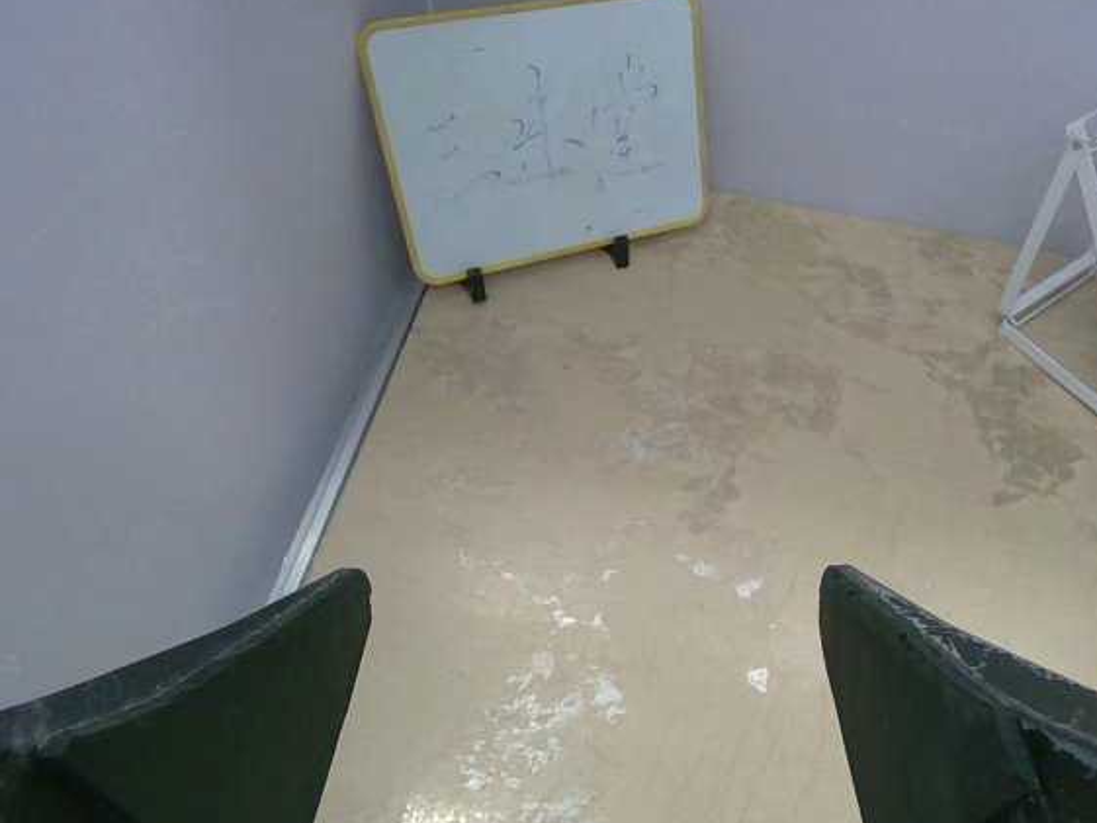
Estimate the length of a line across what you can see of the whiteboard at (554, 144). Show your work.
True size ≈ 29.9 cm
Edges: (386, 165), (704, 127)
Size in pixels = √((704 − 386)² + (165 − 127)²) = 320 px
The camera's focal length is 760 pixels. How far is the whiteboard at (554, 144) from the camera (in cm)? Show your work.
Depth = focal length × true size / size in pixels = 760 × 29.9 / 320 = 71.0 cm
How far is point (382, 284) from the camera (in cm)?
69.3
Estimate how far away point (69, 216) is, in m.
0.346
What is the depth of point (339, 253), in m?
0.605
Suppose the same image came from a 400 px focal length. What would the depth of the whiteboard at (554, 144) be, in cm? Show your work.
Depth = focal length × true size / size in pixels = 400 × 29.9 / 320 = 37.4 cm
